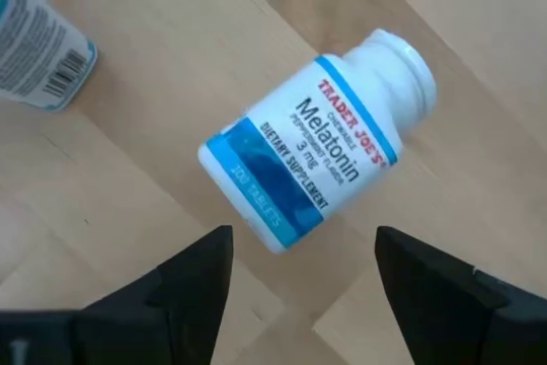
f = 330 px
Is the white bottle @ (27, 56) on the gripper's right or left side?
For the white bottle @ (27, 56), it's left.

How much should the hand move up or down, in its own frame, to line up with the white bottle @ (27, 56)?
You'd move 5.7 cm up.

